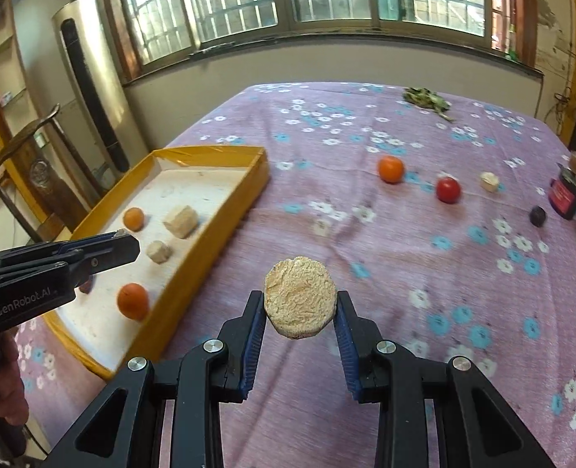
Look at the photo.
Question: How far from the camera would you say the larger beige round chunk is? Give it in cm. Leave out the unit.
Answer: 10.8

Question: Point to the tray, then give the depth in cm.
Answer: (232, 212), 26.4 centimetres

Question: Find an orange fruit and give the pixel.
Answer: (391, 169)

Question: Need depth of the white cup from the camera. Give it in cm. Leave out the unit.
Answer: Not in the image.

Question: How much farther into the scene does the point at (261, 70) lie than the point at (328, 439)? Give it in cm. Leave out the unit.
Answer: 108.1

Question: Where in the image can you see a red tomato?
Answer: (448, 190)

